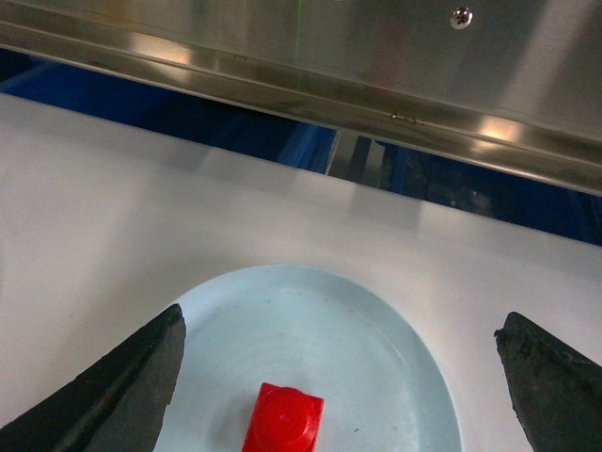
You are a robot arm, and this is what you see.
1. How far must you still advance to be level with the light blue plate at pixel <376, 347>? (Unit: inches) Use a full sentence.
The forward offset of the light blue plate at pixel <376, 347> from the gripper's fingertips along the tool axis is 3.4 in.
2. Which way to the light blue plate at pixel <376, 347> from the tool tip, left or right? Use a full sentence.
Relative to my fingers, the light blue plate at pixel <376, 347> is on my right.
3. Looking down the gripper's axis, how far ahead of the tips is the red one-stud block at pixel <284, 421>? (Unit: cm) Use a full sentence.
Depth-wise, along the approach, the red one-stud block at pixel <284, 421> lies in front of the fingers by 1.6 cm.
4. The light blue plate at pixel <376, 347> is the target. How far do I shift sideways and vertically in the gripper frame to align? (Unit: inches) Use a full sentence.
To line the gripper up with the light blue plate at pixel <376, 347> in its own frame, it should move 1.2 in right and 4.1 in down.
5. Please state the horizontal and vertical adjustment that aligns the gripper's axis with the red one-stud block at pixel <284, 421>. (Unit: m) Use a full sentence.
To line the gripper up with the red one-stud block at pixel <284, 421> in its own frame, it should move 0.019 m left and 0.071 m down.
